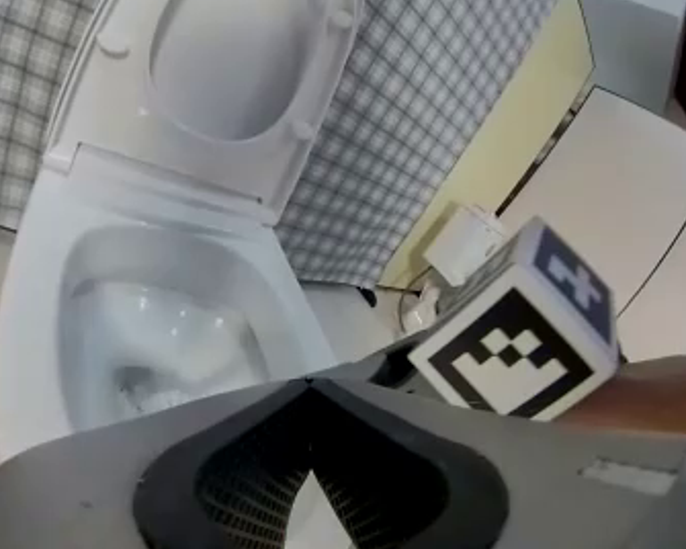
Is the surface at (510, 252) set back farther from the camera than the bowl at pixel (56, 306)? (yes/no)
no

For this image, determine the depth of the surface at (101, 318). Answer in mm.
Depth: 362 mm.

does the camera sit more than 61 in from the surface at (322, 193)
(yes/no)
no

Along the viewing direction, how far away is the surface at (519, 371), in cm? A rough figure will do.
12 cm, roughly.

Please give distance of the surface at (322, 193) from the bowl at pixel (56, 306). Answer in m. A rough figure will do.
That's roughly 0.82 m.

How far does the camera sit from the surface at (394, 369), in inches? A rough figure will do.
I'd say 9 in.

